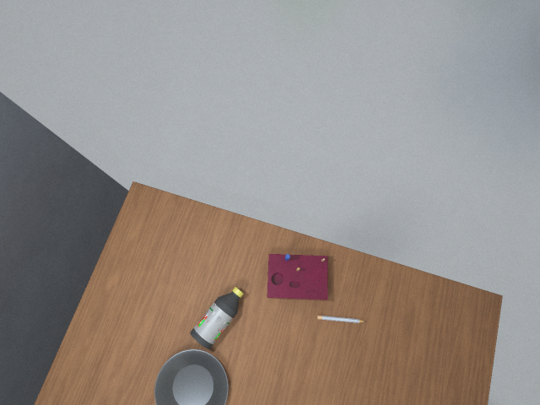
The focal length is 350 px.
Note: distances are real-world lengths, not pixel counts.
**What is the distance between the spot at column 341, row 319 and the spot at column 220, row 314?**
~32.4 centimetres

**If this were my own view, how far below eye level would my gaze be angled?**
~74 deg

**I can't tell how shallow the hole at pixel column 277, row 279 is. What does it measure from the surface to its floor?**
~2.0 centimetres

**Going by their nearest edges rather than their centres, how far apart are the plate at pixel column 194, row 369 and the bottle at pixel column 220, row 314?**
~1.1 centimetres

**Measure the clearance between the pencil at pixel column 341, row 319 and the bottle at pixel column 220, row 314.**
~20.9 centimetres

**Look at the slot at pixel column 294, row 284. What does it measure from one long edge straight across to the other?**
~1.6 centimetres

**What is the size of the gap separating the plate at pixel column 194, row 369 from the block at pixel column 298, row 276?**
~20.1 centimetres

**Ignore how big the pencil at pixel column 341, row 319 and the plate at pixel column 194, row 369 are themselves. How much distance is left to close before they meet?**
~27.6 centimetres

